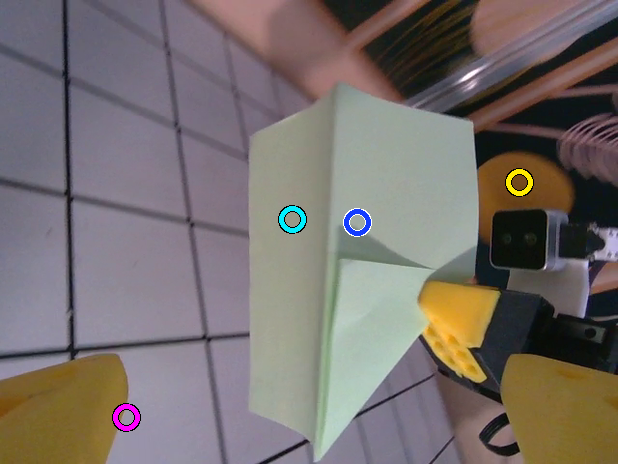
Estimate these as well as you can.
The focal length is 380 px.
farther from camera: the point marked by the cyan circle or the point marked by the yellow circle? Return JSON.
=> {"value": "point marked by the yellow circle"}
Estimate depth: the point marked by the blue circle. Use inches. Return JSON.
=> {"value_in": 7.8}
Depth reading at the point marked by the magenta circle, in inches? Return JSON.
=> {"value_in": 8.9}
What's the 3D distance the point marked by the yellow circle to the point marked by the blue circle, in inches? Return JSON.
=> {"value_in": 25.0}
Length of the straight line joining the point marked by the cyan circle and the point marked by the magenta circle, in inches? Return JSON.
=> {"value_in": 6.1}
